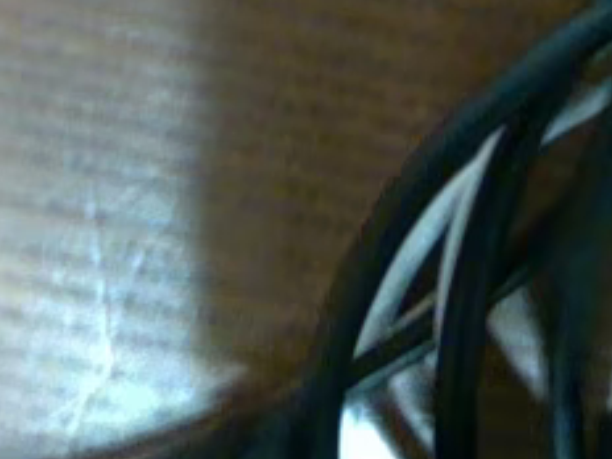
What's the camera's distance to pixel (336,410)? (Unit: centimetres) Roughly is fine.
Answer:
Around 10cm
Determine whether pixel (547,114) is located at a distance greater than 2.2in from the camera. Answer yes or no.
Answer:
Yes
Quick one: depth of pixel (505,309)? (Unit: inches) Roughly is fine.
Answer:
Around 4in
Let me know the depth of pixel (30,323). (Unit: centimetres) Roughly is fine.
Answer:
Around 11cm
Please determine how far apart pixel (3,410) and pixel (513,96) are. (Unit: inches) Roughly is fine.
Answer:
Around 3in
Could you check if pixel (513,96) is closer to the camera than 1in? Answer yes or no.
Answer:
No
